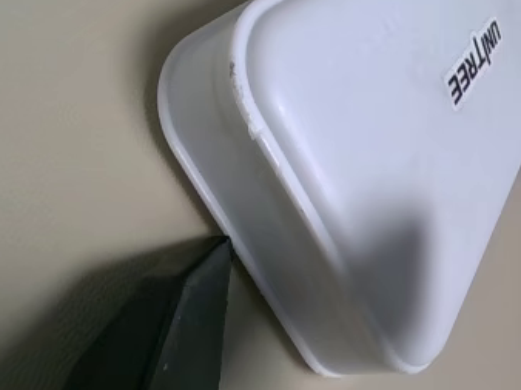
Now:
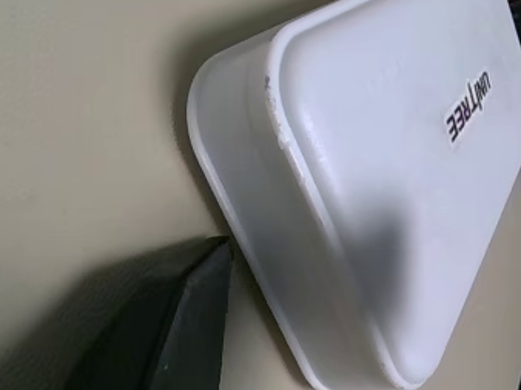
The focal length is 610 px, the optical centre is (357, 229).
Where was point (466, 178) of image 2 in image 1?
[473, 141]
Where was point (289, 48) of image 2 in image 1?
[256, 27]
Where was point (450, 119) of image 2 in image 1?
[453, 80]
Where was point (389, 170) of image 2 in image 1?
[381, 145]
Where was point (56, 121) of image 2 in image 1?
[13, 128]
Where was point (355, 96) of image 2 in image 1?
[337, 70]
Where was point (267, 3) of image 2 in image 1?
out of view
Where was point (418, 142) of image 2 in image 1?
[415, 110]
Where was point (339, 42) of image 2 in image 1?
[316, 13]
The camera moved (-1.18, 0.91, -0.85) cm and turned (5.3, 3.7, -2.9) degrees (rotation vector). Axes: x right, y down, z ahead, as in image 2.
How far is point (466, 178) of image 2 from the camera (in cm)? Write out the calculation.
In image 1: (473, 141)
Lens distortion: small
Corrected for the turn = (473, 141) rotated by (-5.3, -3.7, 2.9) degrees = (435, 203)
Disparity in x = 435 - 466 = -31 px
Pixels from centre = 435 - 357 = 78 px
Depth = (focal length * move right - pixels from centre * move ahead) / disparity = (610 * (-1.18) - 78 * (-0.85)) / (-31) = (-719.8 - (-66.3)) / (-31) = -653.5 / (-31) = 21.1 cm
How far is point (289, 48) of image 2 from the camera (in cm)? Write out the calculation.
In image 1: (256, 27)
Lens distortion: small
Corrected for the turn = (256, 27) rotated by (-5.3, -3.7, 2.9) degrees = (227, 80)
Disparity in x = 227 - 289 = -62 px
Pixels from centre = 227 - 357 = -130 px
Depth = (focal length * move right - pixels from centre * move ahead) / disparity = (610 * (-1.18) - (-130) * (-0.85)) / (-62) = (-719.8 - 110.5) / (-62) = -830.3 / (-62) = 13.4 cm
